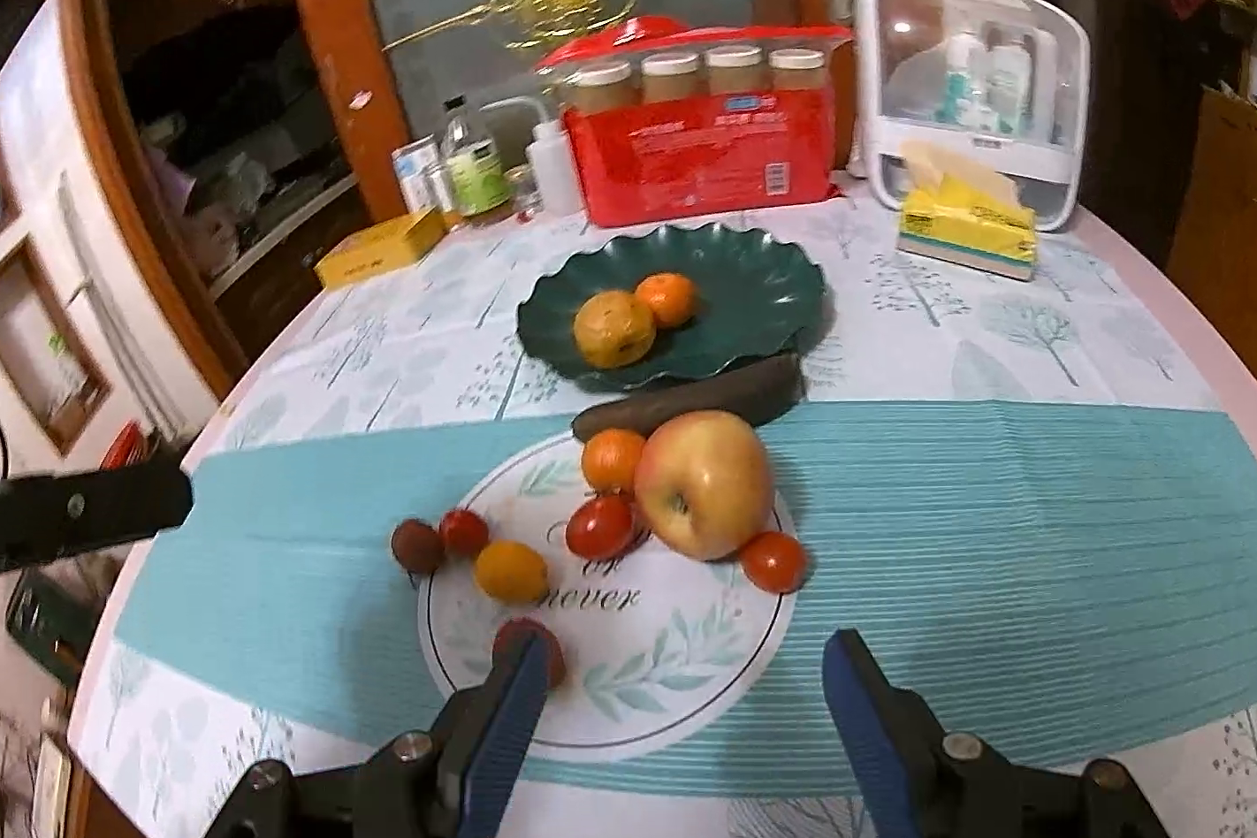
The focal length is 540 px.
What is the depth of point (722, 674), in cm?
22.6
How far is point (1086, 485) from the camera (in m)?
0.257
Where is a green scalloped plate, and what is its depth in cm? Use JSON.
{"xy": [759, 289], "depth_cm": 41.0}
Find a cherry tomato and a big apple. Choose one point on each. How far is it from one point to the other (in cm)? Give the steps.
Cherry tomato: pixel (773, 560), depth ≈ 23.4 cm
Big apple: pixel (705, 473), depth ≈ 21.9 cm
Gap in the image plane ≈ 4.9 cm
Depth gap = 23.4 - 21.9 = 1.5 cm
Total distance = √(gap in the image plane² + depth gap²) = √(4.9² + 1.5²) = 5.1 cm
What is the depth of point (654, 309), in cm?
36.6
